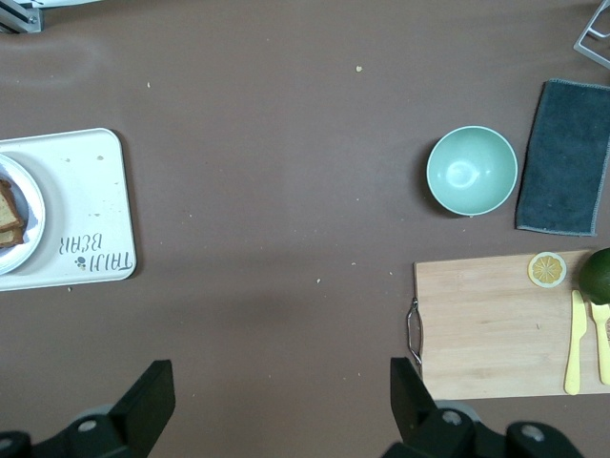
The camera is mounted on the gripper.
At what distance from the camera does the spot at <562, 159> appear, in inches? Estimated at 23.1 in.
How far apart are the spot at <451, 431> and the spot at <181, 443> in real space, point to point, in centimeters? ~71.9 cm
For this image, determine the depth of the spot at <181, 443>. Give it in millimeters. It's roughly 673 mm from the lens.
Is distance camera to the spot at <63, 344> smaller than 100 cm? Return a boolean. True
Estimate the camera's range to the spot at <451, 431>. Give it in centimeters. Roughly 9.8 cm.
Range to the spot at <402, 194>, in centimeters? 61.3 cm.
